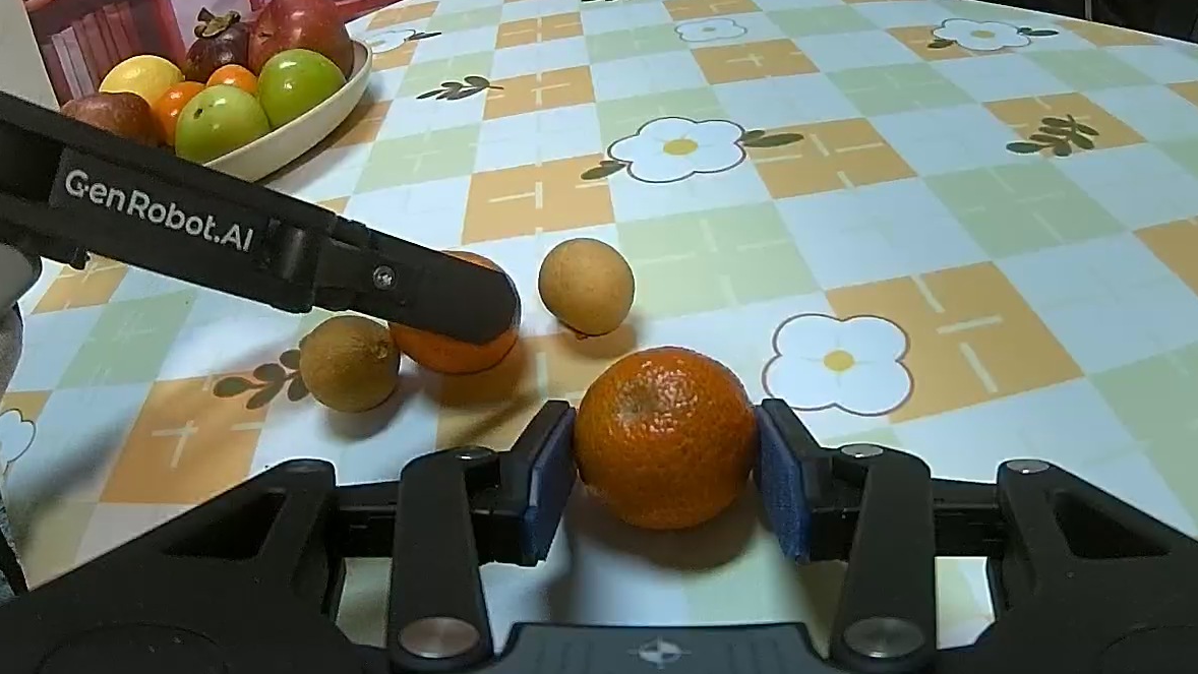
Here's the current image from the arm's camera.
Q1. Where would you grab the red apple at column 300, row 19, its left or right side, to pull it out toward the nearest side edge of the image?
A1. Left

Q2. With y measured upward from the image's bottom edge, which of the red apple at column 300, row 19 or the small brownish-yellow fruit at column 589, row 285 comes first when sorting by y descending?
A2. The red apple

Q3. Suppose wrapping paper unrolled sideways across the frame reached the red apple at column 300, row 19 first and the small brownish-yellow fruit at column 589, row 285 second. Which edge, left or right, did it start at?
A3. Left

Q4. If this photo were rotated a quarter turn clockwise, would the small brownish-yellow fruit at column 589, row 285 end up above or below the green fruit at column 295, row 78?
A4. Below

